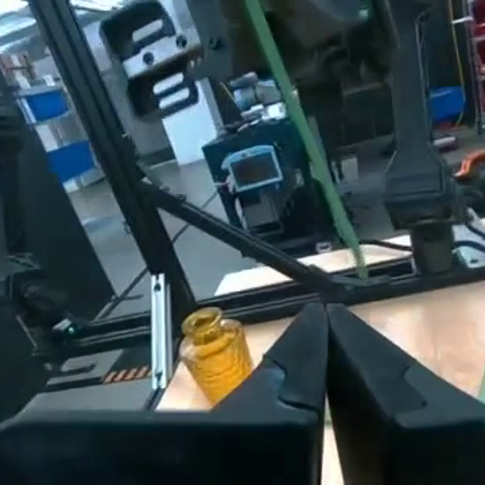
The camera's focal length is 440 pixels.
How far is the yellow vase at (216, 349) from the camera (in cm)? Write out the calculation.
Actual size ≈ 6.7 cm
Edges: (189, 368), (243, 332)
Size in the image = √((243 − 189)² + (368 − 332)²) = 65 px
Depth = focal length × actual size / size in the image = 440 × 6.7 / 65 = 45.4 cm
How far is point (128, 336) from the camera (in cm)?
66.3
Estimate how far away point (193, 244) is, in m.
3.66
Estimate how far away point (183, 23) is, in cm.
22.6
